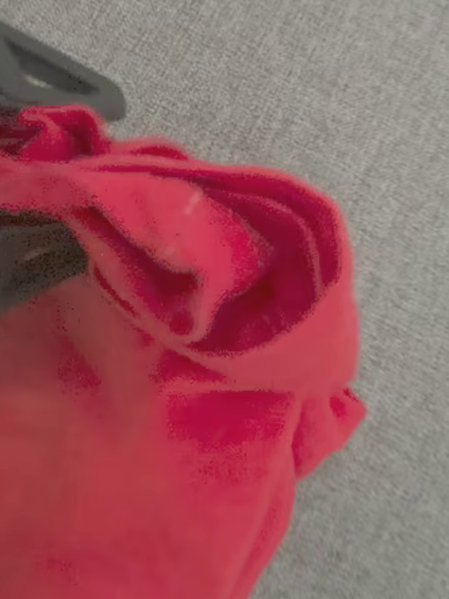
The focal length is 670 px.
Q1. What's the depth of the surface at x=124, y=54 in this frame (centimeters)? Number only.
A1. 15.0

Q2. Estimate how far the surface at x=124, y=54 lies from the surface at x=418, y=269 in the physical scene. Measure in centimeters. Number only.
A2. 8.8

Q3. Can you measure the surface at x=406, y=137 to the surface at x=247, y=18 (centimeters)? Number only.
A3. 5.1

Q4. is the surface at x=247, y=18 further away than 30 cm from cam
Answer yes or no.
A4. no

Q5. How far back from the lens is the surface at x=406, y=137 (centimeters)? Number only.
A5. 16.7

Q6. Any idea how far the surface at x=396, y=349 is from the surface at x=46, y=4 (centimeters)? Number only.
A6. 11.5

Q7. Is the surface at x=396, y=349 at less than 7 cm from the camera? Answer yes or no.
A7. no

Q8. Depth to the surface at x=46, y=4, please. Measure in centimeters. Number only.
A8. 14.7

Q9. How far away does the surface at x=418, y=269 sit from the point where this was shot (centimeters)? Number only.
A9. 16.5

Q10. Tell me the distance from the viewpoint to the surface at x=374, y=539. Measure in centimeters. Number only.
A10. 15.7

